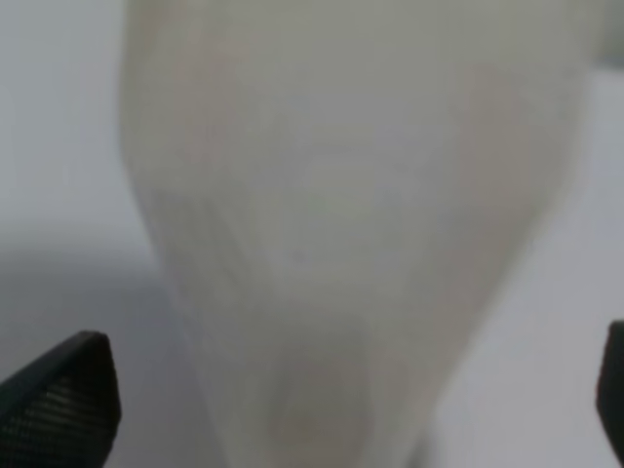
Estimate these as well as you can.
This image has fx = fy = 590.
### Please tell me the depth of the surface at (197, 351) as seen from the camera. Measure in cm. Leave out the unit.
16.1

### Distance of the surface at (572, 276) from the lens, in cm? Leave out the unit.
18.5

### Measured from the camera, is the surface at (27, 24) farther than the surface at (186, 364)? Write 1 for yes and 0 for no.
1

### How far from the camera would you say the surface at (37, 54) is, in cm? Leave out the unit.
22.6

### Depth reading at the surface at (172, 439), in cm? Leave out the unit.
14.1

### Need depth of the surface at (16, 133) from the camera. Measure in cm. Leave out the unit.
20.4

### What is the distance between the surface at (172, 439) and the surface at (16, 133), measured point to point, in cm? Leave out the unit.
12.4

